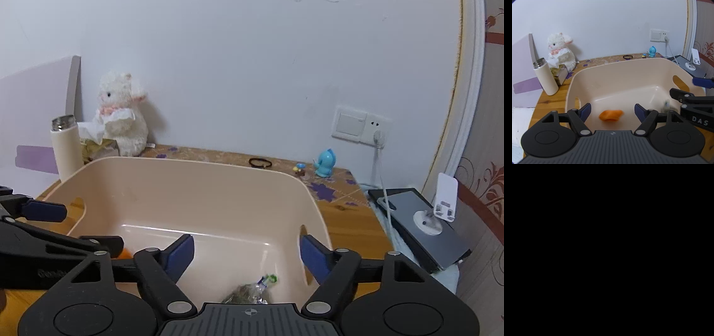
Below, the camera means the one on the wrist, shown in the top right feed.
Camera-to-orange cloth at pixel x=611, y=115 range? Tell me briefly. Roughly 23.7 centimetres.
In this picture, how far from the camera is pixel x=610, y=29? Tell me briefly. 49.1 centimetres.
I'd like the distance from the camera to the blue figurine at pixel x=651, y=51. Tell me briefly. Close to 53.6 centimetres.
